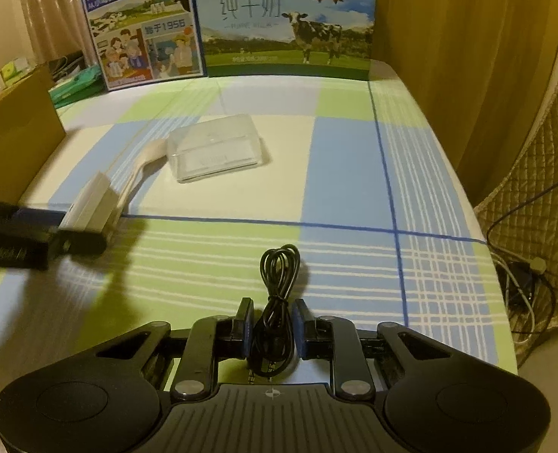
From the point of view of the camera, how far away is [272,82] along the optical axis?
15.68 inches

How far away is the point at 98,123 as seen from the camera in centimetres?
35.9

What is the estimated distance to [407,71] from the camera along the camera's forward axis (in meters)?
0.49

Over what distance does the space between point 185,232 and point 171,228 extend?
1.4 centimetres

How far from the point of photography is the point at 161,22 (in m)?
0.35

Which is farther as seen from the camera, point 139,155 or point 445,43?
point 445,43

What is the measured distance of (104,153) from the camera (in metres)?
0.30

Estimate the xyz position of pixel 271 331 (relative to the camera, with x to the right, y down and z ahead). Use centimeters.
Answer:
(-0.3, 5.2, 13.3)

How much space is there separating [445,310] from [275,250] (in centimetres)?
12.5

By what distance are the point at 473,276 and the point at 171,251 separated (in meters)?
0.23

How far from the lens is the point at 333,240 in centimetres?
20.7

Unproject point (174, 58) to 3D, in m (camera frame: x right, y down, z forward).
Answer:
(-0.177, -0.293, 0.404)

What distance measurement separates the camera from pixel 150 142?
28.2 centimetres

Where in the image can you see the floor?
[548,389]

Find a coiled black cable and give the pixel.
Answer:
[279, 278]

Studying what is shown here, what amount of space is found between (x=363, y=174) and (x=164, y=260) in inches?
7.37

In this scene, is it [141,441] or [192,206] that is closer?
[141,441]

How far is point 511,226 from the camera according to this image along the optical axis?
1.712 ft
